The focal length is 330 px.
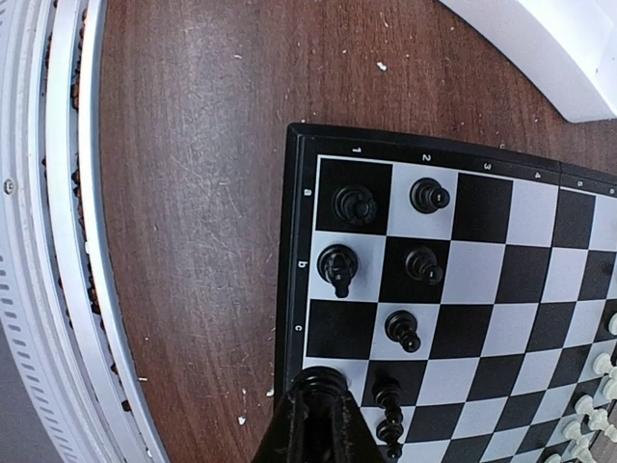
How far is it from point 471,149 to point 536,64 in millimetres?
64

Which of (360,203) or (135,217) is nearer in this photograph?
(360,203)

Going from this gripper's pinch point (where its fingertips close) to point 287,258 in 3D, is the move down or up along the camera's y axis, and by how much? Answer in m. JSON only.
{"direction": "up", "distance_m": 0.042}

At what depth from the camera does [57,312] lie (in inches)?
6.66

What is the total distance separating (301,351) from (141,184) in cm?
11.9

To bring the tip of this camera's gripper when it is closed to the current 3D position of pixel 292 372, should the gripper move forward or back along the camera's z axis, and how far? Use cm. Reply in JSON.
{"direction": "forward", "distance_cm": 6.2}

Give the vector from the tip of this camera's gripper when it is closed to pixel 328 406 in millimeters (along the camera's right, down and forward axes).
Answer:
(3, 1, 1)

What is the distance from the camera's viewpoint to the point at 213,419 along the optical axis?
181mm

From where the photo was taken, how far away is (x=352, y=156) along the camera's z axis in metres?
0.137

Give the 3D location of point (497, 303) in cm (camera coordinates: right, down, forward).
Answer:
(9.5, 3.8, 14.8)

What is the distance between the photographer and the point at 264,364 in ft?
0.565

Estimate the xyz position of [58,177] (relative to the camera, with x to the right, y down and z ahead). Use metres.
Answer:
(-0.154, -0.031, 0.154)

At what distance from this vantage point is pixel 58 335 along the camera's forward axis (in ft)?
0.563

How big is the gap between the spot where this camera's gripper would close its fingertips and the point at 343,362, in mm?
63

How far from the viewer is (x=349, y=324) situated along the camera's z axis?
0.149 metres

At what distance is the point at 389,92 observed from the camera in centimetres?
14.7

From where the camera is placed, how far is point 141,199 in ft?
0.516

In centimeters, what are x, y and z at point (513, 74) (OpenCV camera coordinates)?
(11.0, -8.5, 14.4)

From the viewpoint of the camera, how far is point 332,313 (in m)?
0.148

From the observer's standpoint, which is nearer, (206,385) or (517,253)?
(517,253)

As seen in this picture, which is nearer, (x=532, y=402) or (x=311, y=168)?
(x=311, y=168)

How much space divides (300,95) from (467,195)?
91mm

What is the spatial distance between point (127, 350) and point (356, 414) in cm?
16.4

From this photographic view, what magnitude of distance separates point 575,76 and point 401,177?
0.346ft

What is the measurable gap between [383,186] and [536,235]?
0.088 m
